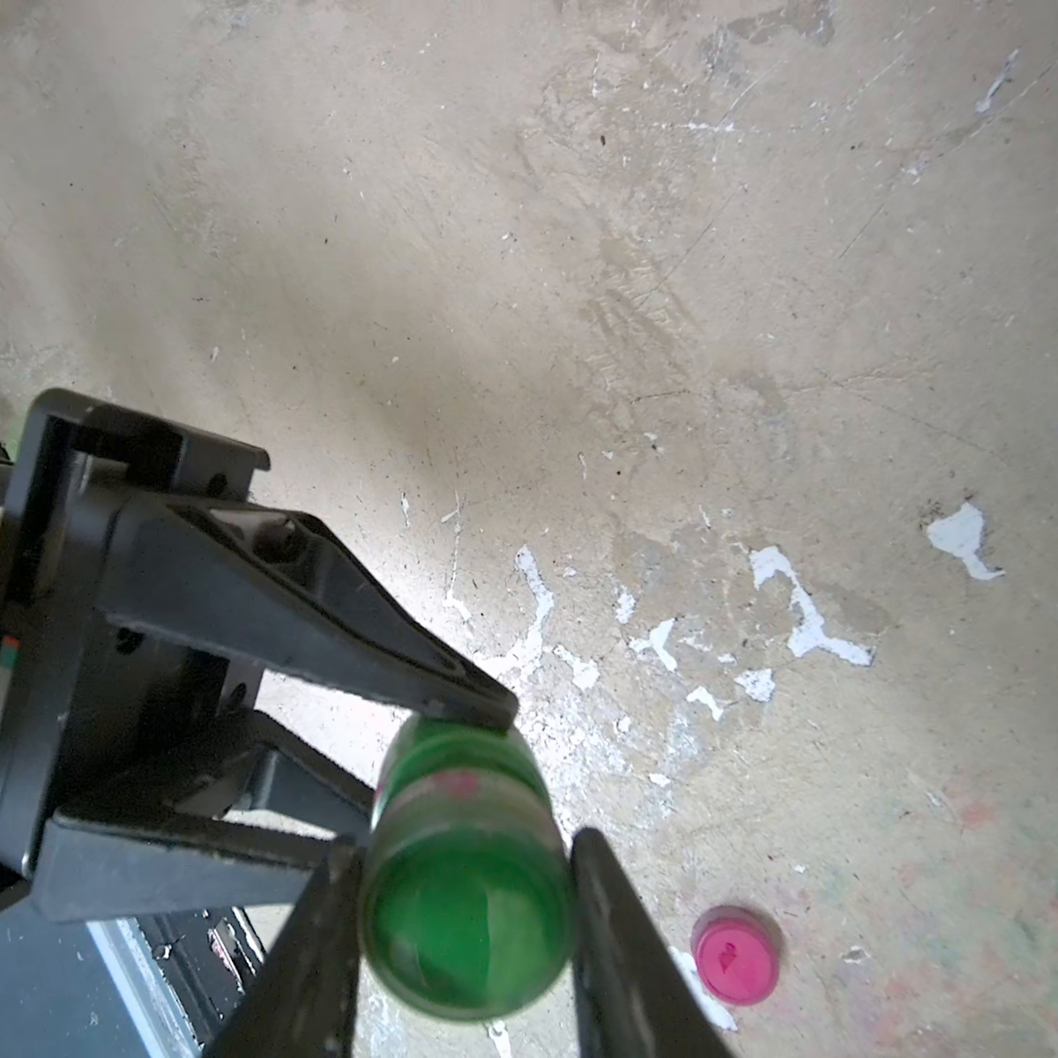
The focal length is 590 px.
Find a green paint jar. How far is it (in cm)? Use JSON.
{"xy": [465, 920], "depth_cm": 8.4}
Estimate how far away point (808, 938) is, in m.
0.26
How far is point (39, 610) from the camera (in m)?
0.11
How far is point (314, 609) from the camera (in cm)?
11.1
